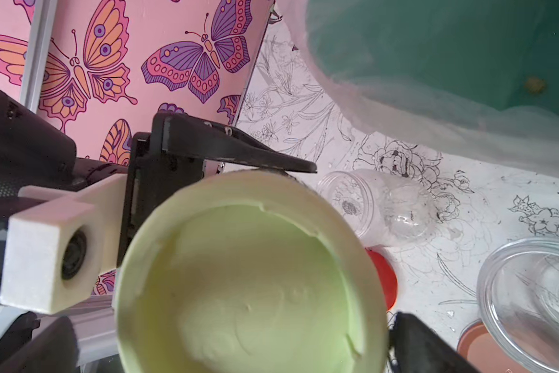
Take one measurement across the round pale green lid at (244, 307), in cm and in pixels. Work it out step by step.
Real span ≈ 7.6 cm
Edge pixels: (114, 307), (385, 307)
Span in pixels = 385 - 114 = 271 px
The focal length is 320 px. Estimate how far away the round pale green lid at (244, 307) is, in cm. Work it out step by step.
Depth = focal length * real span / span in pixels = 320 * 7.6 / 271 = 9.0 cm
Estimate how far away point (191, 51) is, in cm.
69.1
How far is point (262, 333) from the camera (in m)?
0.098
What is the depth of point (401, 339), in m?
0.090
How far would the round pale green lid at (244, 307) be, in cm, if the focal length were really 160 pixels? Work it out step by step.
Depth = focal length * real span / span in pixels = 160 * 7.6 / 271 = 4.5 cm
